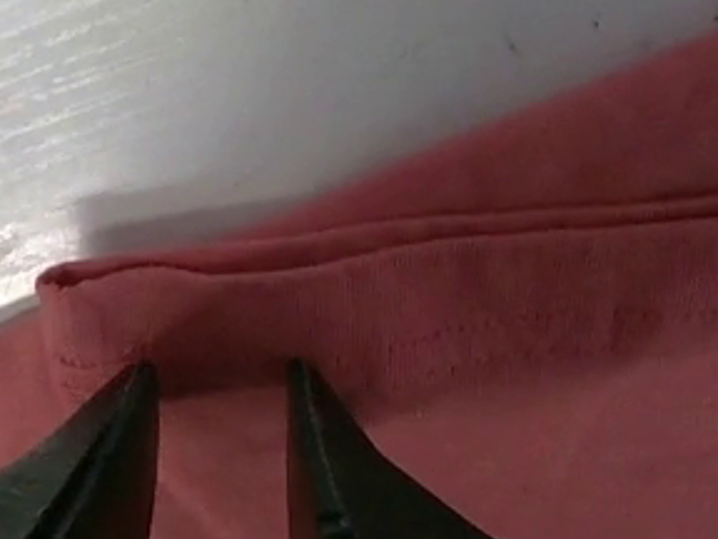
How much extra distance from the camera does the point at (260, 497) have compared with the point at (559, 135)? (Unit: meters) Something like 0.022 metres.
More than 0.14 metres between the camera and the point at (440, 505)? True or false? false
Which sits closer to the camera, the point at (509, 507) or the point at (148, 68), in this frame? The nearer one is the point at (148, 68).
What's the distance from my viewpoint to the point at (579, 482)? (Unit: meters) Somewhere near 0.163 metres.
